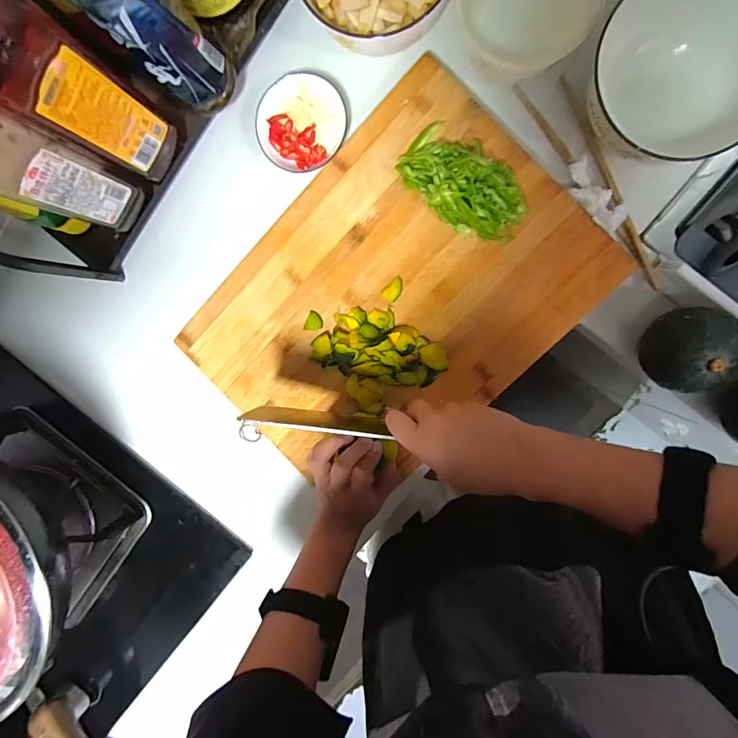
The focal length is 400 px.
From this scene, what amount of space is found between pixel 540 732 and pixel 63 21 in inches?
24.91

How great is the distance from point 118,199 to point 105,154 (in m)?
0.048

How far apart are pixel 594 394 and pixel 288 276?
99.2 cm

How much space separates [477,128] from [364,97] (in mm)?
130

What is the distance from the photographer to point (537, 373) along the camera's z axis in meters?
1.164

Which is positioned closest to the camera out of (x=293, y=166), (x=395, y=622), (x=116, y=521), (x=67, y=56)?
(x=67, y=56)

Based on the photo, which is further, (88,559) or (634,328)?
(88,559)

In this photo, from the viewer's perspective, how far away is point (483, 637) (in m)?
0.323

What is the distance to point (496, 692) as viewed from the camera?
23.4cm

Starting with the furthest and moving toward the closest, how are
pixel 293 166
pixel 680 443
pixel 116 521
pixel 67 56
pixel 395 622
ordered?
pixel 680 443 > pixel 116 521 > pixel 293 166 > pixel 395 622 > pixel 67 56

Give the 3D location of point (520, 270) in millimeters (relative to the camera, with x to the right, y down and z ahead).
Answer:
(158, -103, 419)

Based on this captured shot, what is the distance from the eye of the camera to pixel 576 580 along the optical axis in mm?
347

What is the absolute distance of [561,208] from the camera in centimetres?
40.8

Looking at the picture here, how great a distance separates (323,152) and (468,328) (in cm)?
24.7

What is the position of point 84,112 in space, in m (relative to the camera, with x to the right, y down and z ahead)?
(-0.236, -0.213, 0.334)

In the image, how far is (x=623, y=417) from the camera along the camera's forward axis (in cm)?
115.0

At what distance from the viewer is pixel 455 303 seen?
43.2cm

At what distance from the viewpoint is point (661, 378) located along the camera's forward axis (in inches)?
15.45

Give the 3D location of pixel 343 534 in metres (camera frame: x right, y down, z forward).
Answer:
(-0.026, 0.168, 0.409)

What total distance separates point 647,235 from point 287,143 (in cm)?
39.8

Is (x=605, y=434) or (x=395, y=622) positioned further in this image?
(x=605, y=434)

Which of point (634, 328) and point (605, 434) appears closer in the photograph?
point (634, 328)

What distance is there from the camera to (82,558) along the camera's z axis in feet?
1.721
